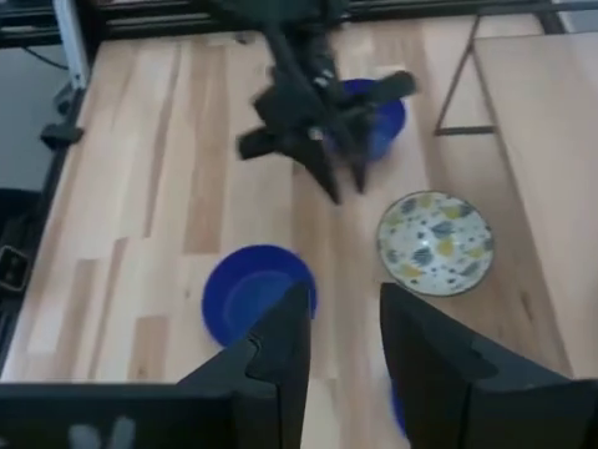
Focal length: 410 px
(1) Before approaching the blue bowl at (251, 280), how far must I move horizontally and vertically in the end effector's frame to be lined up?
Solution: left 2.9 in and down 6.3 in
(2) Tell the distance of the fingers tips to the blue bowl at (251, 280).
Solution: 14.1 in
